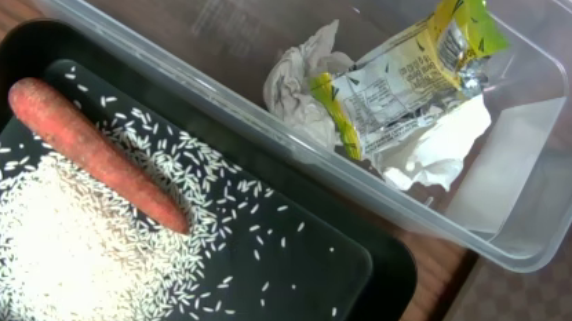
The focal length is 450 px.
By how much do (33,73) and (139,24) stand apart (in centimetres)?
7.2

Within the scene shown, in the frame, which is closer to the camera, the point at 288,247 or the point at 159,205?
the point at 159,205

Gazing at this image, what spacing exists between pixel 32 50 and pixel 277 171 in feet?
0.534

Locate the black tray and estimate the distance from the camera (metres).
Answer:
[350,288], 0.303 metres

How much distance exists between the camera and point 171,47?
0.286 metres

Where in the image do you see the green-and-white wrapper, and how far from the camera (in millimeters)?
(403,76), 272 millimeters

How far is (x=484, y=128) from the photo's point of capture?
289 mm

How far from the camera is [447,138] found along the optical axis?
276 mm

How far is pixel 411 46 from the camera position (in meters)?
0.272

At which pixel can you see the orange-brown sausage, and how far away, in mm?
(95, 152), 248 mm

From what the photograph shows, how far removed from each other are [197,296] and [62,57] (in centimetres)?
17.2

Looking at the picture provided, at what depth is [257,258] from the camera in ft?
0.947

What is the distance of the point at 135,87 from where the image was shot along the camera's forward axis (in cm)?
27.6

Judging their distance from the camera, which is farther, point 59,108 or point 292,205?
point 292,205

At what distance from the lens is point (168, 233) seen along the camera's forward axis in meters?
0.276

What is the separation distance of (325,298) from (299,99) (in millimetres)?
134

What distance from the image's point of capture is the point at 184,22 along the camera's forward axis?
0.951 feet

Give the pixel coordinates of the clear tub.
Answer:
[569, 152]

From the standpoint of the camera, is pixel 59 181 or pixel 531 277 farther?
pixel 531 277

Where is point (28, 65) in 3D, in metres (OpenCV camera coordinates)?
(-0.152, -0.056, 0.253)

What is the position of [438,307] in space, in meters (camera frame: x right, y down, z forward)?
(0.107, 0.104, 0.319)
